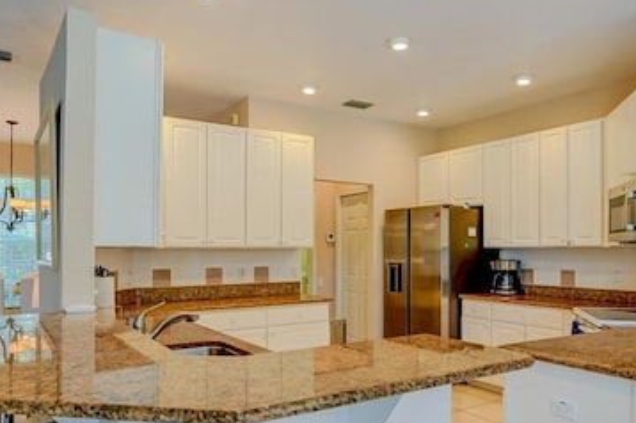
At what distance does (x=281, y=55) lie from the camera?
3.86 metres

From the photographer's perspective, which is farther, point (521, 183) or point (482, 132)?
point (482, 132)

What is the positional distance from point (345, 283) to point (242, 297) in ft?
6.38

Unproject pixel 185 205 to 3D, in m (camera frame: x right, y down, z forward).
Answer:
(-1.03, -0.04, 4.34)

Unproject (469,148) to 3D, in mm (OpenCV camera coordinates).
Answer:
(1521, -619, 5093)

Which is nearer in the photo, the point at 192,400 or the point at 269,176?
the point at 192,400

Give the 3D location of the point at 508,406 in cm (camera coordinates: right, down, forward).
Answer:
(84, 86, 216)

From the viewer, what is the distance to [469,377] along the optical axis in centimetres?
108

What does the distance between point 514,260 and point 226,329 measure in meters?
2.81

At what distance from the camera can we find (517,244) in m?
4.62

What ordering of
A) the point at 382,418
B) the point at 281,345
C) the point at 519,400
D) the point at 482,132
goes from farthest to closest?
the point at 482,132 → the point at 281,345 → the point at 519,400 → the point at 382,418

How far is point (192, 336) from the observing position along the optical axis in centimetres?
276

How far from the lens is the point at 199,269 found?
4.83m

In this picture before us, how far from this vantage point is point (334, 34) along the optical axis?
347cm

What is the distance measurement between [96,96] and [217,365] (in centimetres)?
191

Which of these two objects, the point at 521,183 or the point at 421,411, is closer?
the point at 421,411

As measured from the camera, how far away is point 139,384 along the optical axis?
1.08 meters

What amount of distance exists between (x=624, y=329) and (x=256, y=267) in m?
3.29

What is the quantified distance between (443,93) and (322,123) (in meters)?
1.26

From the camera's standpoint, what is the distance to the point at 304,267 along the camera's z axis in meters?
6.89

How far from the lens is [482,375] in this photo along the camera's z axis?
3.66ft

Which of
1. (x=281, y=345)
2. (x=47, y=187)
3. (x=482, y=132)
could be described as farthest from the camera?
(x=482, y=132)

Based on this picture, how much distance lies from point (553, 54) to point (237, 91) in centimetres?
262
